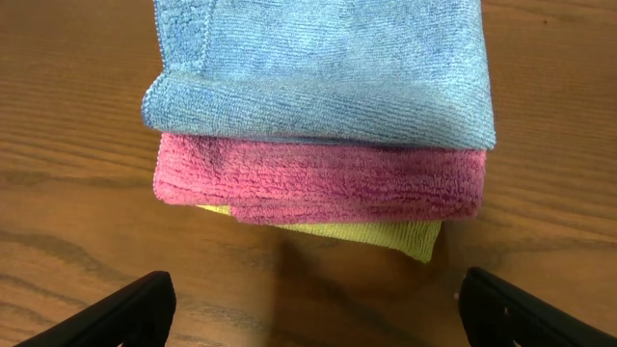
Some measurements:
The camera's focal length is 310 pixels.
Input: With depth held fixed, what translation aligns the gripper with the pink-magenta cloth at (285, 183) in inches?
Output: left by 0.4 inches; up by 0.2 inches
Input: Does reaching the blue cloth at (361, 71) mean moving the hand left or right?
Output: right
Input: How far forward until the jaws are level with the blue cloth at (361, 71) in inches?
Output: ~2.9 inches
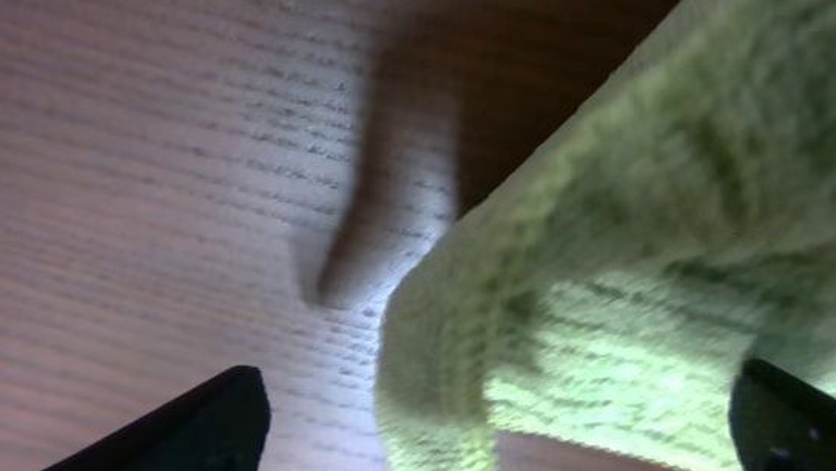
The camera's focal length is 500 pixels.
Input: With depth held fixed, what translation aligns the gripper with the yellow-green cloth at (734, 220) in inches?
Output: right by 1.7 inches; up by 1.3 inches
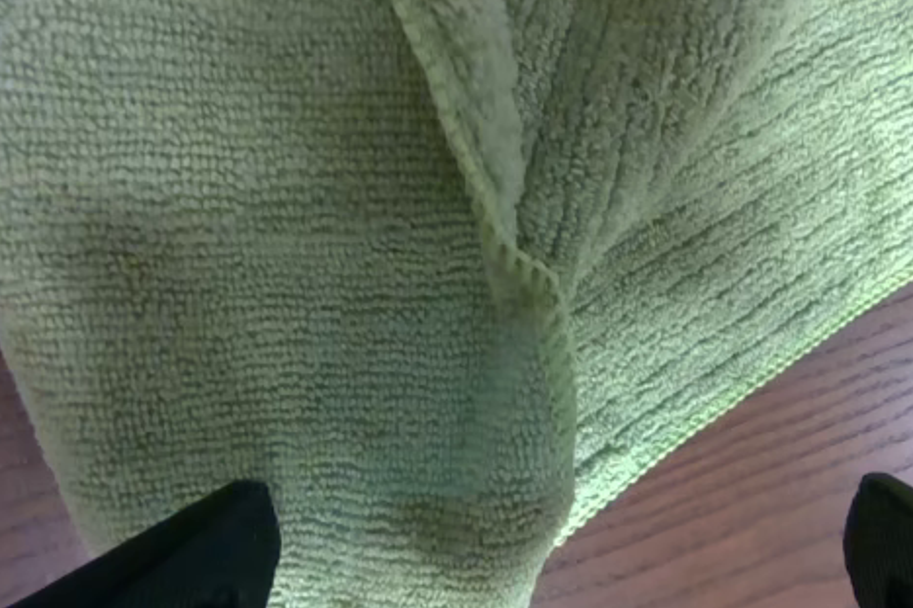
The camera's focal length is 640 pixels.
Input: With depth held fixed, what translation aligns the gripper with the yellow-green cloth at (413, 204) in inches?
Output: left by 0.9 inches; up by 1.4 inches
